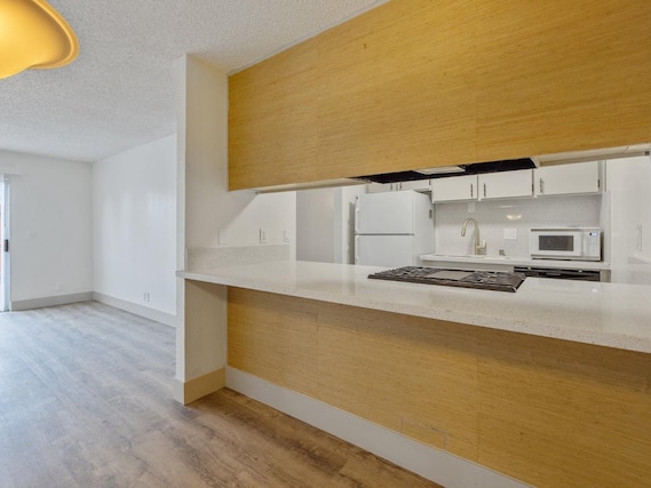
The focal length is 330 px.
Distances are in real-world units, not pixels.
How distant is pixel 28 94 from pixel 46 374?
8.00 feet

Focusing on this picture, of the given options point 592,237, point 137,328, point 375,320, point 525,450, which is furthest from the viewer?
point 137,328

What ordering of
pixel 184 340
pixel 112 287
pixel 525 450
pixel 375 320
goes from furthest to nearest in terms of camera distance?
1. pixel 112 287
2. pixel 184 340
3. pixel 375 320
4. pixel 525 450

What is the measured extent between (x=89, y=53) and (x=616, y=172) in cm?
397

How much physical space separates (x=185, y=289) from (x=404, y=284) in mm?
1556

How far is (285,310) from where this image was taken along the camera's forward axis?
223 centimetres

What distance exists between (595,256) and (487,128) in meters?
2.55

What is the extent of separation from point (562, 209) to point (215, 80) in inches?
144

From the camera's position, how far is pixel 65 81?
263cm

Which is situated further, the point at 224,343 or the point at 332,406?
the point at 224,343

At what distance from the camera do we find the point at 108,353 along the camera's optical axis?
10.9 ft

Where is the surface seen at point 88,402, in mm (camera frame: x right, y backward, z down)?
(-1702, -2358, 1144)

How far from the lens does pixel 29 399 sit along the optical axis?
2.41 meters

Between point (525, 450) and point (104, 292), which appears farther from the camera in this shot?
point (104, 292)

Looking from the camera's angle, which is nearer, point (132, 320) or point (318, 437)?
point (318, 437)

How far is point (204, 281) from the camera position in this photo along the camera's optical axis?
2.31 metres

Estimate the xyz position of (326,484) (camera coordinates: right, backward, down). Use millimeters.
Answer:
(7, -1567, 1157)

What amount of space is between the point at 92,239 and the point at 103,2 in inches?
206

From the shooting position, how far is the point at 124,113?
3372 millimetres

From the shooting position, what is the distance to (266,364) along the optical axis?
7.65ft

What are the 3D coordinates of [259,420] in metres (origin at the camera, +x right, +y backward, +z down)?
(-0.43, -2.11, 1.14)

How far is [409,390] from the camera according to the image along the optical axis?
168 cm

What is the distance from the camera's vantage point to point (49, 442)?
190 cm
